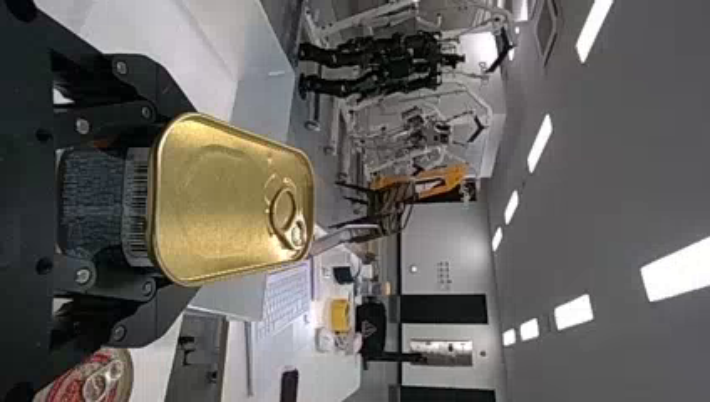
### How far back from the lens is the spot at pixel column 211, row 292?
about 38.7 cm

